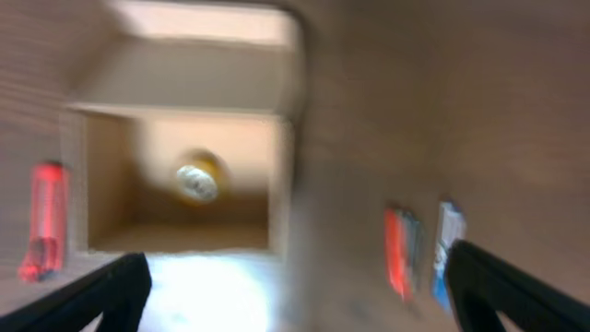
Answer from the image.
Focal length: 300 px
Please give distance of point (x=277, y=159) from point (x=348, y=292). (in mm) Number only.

227

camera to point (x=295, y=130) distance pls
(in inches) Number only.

15.1

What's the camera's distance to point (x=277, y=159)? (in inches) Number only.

12.0

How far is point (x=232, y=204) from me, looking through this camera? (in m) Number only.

0.383

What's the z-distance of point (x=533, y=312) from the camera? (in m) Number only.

0.063

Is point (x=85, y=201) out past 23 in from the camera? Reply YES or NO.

NO.

